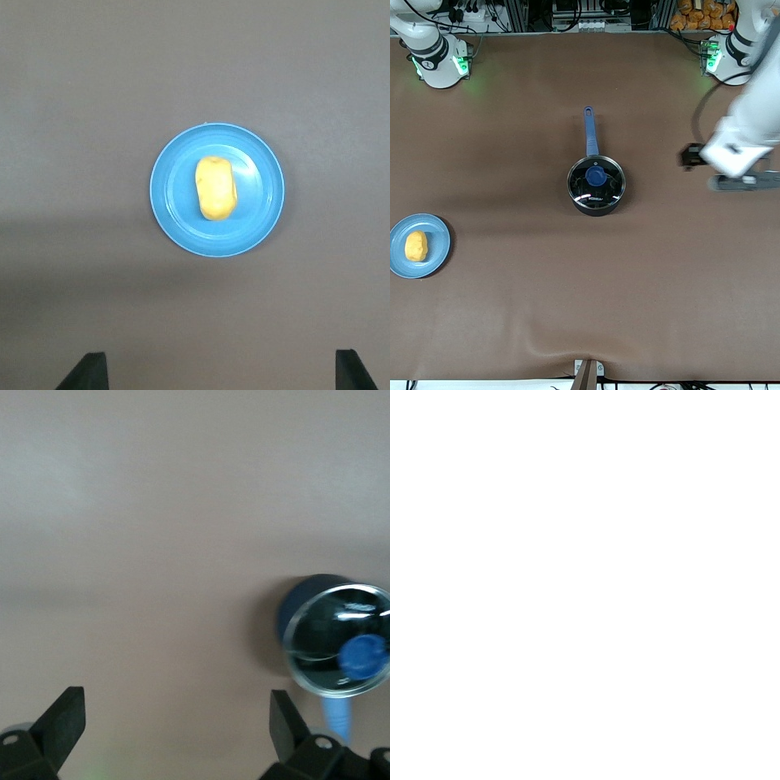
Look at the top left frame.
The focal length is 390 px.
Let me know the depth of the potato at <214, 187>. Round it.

21 inches

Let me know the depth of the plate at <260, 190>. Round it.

23 inches

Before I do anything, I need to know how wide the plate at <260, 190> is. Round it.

8 inches

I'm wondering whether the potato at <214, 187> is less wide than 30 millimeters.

No

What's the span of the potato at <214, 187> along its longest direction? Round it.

3 inches

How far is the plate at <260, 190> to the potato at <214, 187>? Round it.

3 inches

